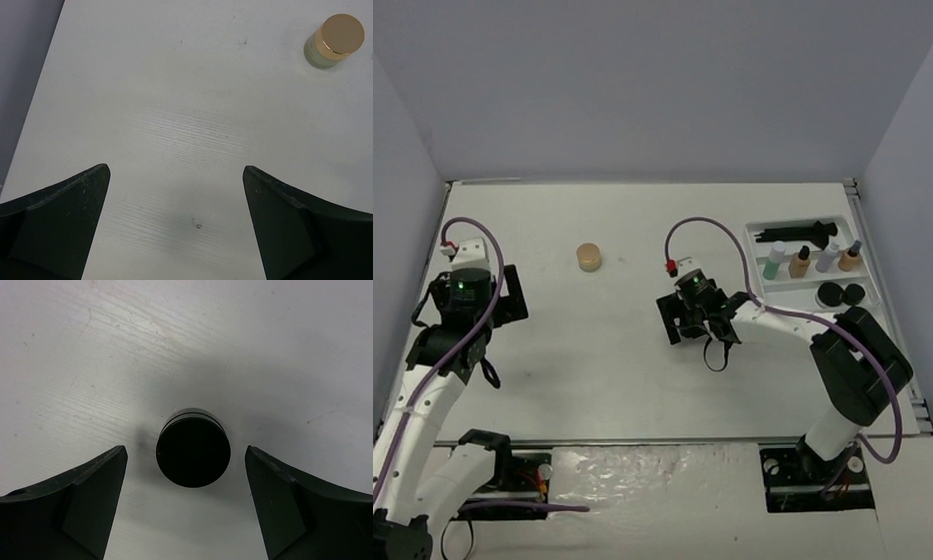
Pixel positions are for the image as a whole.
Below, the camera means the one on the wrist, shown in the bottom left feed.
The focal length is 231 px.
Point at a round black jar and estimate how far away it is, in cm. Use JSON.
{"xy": [193, 455], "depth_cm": 14.5}
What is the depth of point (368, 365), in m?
0.15
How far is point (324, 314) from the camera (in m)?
0.15
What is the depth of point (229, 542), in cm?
18.5
